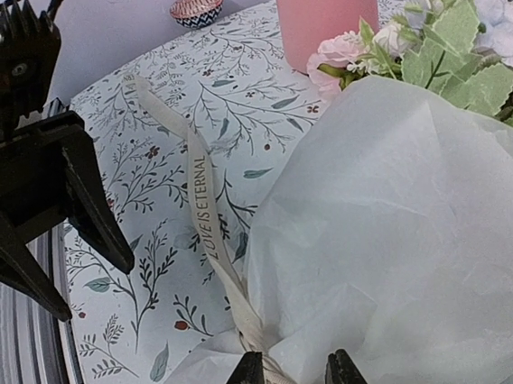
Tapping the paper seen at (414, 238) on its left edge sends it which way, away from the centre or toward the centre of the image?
away from the centre
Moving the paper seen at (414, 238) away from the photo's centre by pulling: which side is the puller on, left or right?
right
